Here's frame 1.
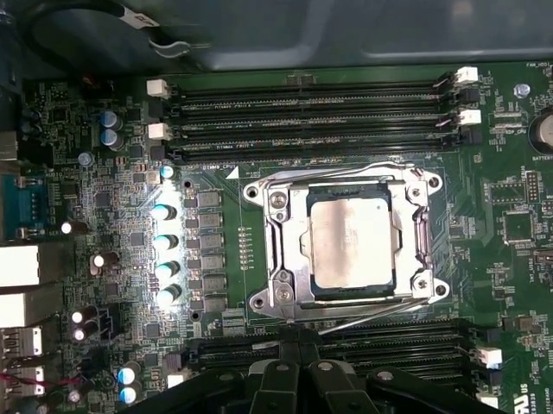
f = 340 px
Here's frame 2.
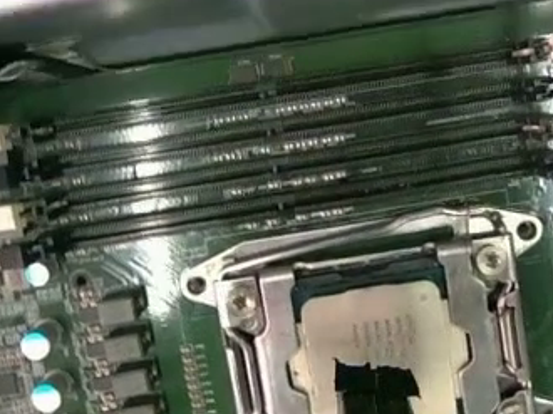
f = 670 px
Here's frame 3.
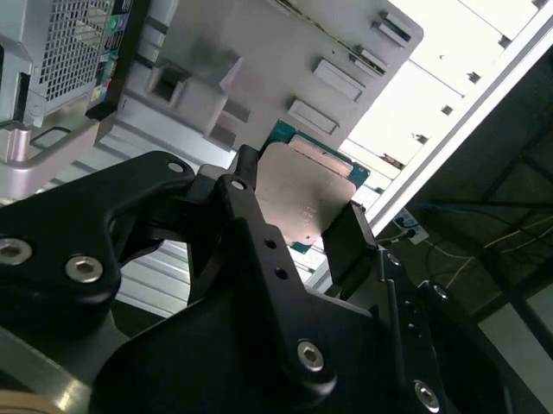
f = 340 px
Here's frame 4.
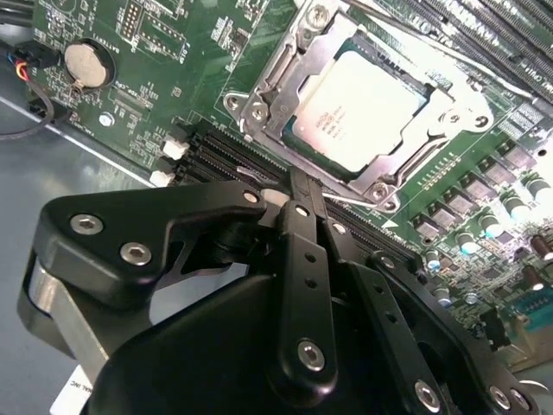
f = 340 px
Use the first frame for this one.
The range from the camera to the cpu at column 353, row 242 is 6.7 inches.
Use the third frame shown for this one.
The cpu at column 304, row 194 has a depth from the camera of 5.9 inches.
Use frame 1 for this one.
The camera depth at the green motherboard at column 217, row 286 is 6.6 inches.
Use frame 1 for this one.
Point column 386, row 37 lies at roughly 6.2 inches from the camera.
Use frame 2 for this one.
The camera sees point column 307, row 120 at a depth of 7.3 inches.
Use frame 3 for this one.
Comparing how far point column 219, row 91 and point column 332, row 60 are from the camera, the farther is point column 332, row 60.
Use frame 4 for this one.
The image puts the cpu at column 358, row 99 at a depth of 5.7 inches.
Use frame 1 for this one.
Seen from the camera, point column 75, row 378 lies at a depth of 6.0 inches.
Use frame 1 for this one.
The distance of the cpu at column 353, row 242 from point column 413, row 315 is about 2.0 inches.
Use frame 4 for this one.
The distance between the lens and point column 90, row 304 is 2.7 inches.
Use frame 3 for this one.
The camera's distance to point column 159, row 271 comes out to 20.4 inches.
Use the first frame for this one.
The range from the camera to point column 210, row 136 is 6.9 inches.
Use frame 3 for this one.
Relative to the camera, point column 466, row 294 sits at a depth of 63.4 inches.
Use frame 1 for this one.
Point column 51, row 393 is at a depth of 6.4 inches.
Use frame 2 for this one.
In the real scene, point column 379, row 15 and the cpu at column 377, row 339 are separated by 3.5 inches, point to point.
